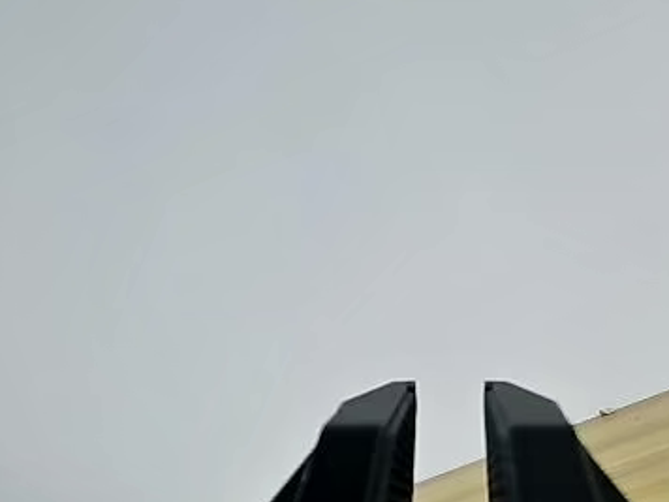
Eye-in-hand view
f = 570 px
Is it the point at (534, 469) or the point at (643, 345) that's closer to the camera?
the point at (534, 469)

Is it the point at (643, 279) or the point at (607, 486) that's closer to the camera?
the point at (607, 486)

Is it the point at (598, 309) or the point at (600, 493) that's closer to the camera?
the point at (600, 493)

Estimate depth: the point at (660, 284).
around 25 inches

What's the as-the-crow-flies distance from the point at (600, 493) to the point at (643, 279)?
around 26 inches

